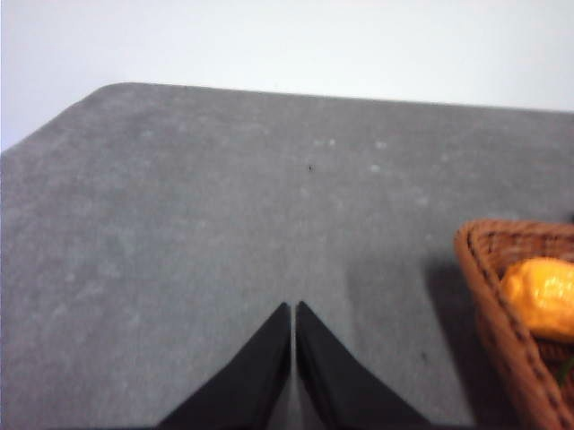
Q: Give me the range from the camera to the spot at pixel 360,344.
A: 0.271 m
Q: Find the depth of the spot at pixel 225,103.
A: 0.669 m
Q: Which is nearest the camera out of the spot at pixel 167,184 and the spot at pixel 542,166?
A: the spot at pixel 167,184
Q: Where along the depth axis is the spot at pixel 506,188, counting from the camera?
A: 0.472 m
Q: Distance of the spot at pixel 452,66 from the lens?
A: 0.697 m
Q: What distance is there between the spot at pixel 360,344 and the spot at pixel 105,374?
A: 0.158 m
